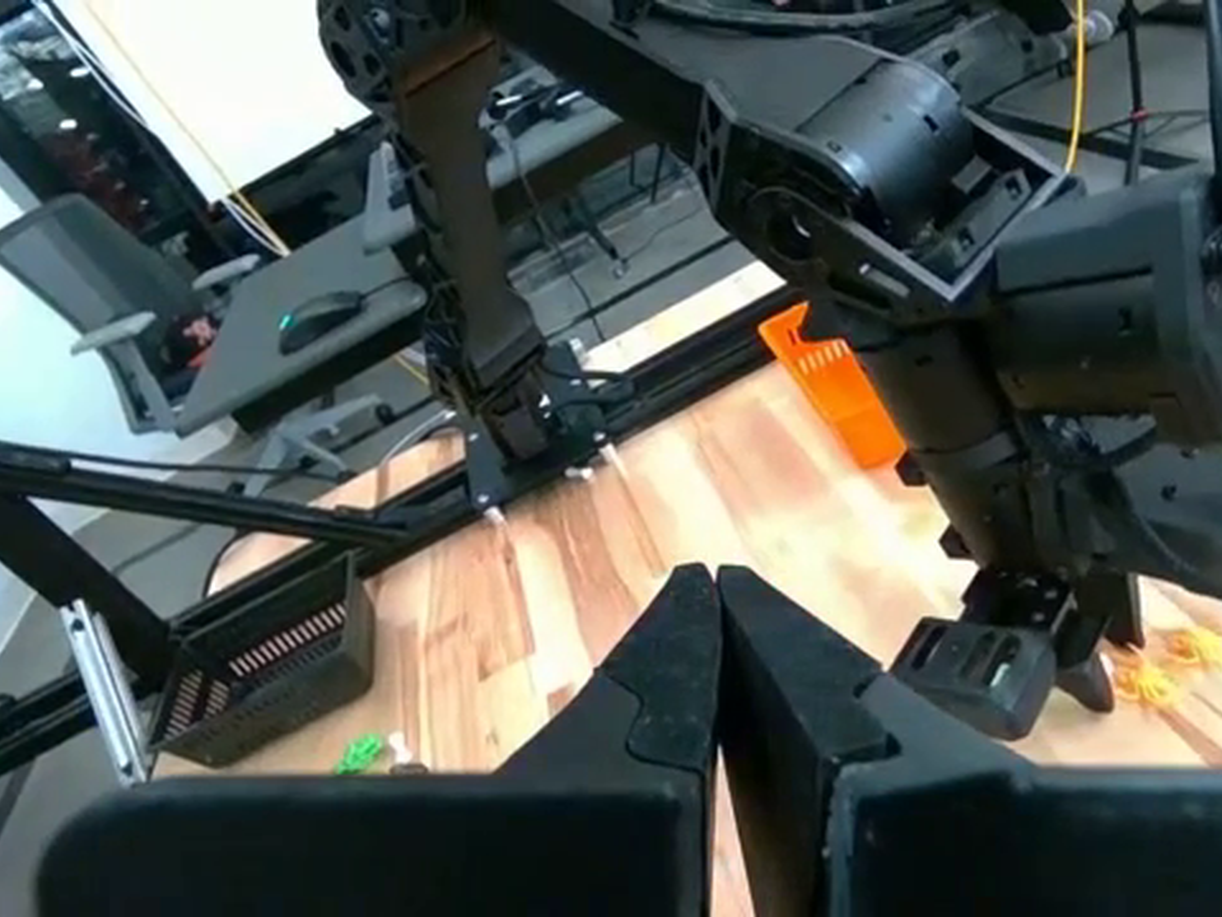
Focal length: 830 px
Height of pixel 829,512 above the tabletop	0.000 meters
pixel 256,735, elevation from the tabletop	0.017 meters
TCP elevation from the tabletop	0.283 meters
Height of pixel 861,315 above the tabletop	0.213 meters
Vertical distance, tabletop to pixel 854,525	0.000 meters
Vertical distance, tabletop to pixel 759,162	0.267 meters
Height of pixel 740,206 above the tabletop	0.255 meters
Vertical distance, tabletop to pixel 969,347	0.195 meters
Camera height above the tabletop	0.361 meters
